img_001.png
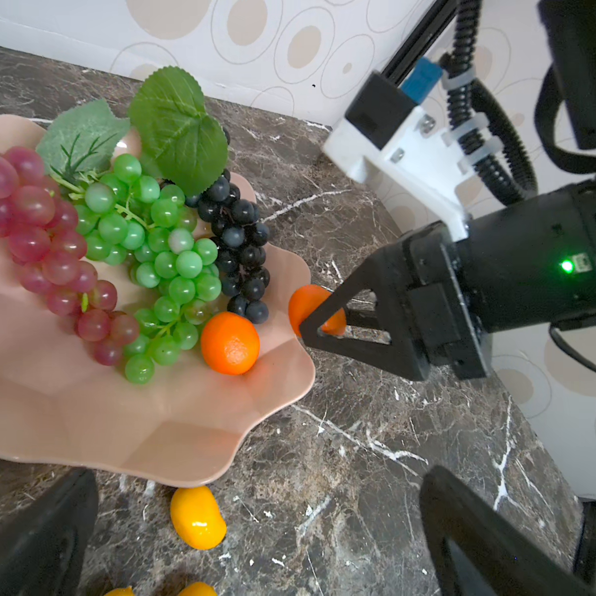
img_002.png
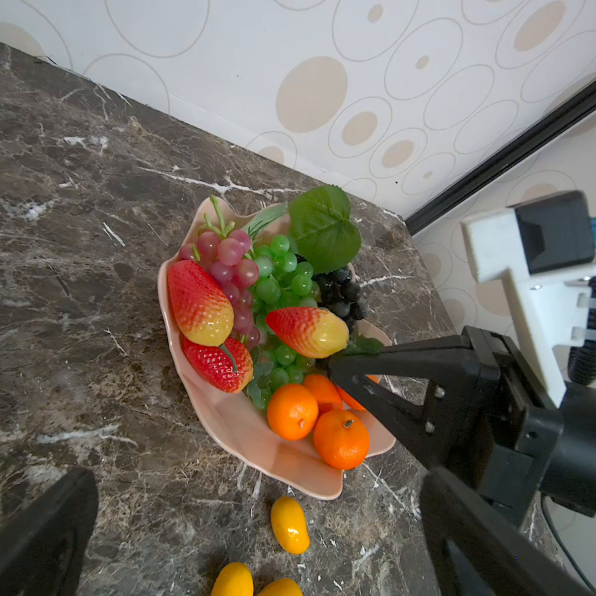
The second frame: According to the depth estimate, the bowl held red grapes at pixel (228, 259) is 9.1 in from the camera.
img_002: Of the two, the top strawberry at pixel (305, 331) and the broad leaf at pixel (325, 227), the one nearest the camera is the top strawberry.
